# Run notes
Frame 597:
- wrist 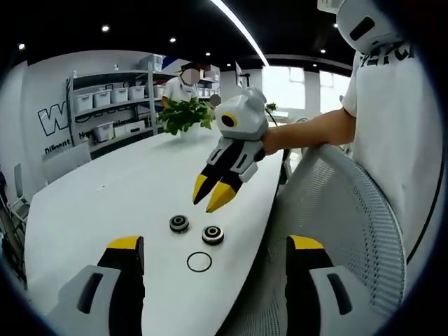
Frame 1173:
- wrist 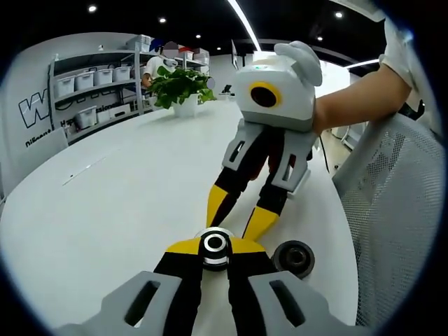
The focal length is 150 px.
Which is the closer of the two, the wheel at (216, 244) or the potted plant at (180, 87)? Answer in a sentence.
Between the wheel at (216, 244) and the potted plant at (180, 87), the one closer to the camera is the wheel.

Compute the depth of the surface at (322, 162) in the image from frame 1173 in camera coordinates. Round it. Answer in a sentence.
Looking through the camera, the surface at (322, 162) in the image from frame 1173 is about 12 inches away.

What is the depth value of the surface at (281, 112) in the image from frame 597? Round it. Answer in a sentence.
The camera sees the surface at (281, 112) in the image from frame 597 at a depth of 170 inches.

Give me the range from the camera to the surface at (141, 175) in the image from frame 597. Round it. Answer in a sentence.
Looking through the camera, the surface at (141, 175) in the image from frame 597 is about 21 inches away.

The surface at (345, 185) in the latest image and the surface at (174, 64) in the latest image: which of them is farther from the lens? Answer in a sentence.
Between the surface at (345, 185) in the latest image and the surface at (174, 64) in the latest image, the greater distance from the camera belongs to the surface at (174, 64) in the latest image.

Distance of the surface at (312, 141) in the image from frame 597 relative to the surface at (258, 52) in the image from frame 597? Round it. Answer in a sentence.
The Euclidean distance from the surface at (258, 52) in the image from frame 597 to the surface at (312, 141) in the image from frame 597 measures 172 inches.

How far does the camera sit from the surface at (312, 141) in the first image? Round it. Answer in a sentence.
The surface at (312, 141) in the first image lies at roughly 11 inches from the camera.

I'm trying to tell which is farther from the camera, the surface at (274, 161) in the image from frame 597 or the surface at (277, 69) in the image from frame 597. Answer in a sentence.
Seen from the camera, of the surface at (274, 161) in the image from frame 597 and the surface at (277, 69) in the image from frame 597 the further one is the surface at (277, 69) in the image from frame 597.

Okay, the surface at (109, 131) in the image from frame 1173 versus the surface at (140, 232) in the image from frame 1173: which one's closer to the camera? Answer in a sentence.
Depth-wise, of the surface at (109, 131) in the image from frame 1173 and the surface at (140, 232) in the image from frame 1173, the nearer is the surface at (140, 232) in the image from frame 1173.

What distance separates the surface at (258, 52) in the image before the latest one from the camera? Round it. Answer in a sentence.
The distance from the camera to the surface at (258, 52) in the image before the latest one is 121 inches.

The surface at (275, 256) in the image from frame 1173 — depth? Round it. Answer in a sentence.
The camera sees the surface at (275, 256) in the image from frame 1173 at a depth of 4 inches.

